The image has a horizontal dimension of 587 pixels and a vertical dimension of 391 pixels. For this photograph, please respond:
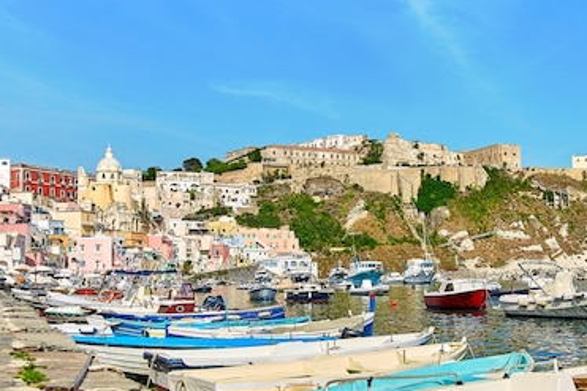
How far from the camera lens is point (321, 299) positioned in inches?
2576

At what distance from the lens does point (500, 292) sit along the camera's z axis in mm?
63317

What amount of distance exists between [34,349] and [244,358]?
8156 mm

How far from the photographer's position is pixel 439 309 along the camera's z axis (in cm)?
4848

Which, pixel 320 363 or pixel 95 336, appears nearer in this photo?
pixel 320 363

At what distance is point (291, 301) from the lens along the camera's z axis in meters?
65.3

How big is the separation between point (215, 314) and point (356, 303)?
3075 cm

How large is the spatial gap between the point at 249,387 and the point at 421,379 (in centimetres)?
292

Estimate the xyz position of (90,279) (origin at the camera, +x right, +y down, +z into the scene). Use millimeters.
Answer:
(-17828, 7497, 67101)

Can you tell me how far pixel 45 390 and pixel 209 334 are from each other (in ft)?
52.0

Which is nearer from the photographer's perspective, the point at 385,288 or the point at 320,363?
the point at 320,363

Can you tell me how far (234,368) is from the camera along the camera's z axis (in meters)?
14.2

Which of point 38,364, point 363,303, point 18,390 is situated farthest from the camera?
point 363,303

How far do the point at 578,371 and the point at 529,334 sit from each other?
19.9 m

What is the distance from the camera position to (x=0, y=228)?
68.4 metres

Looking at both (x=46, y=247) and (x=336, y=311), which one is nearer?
(x=336, y=311)

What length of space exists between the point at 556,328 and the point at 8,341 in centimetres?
2840

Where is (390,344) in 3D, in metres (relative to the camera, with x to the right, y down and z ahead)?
(2.45, 3.79, 18.58)

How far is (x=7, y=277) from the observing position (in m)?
48.8

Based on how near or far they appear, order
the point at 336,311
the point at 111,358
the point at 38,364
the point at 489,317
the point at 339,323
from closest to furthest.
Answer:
the point at 38,364 → the point at 111,358 → the point at 339,323 → the point at 489,317 → the point at 336,311

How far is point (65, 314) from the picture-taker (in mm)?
29287

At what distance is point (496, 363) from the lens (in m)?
13.8

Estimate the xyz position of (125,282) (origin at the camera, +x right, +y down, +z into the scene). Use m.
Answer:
(-12.26, 6.45, 55.49)
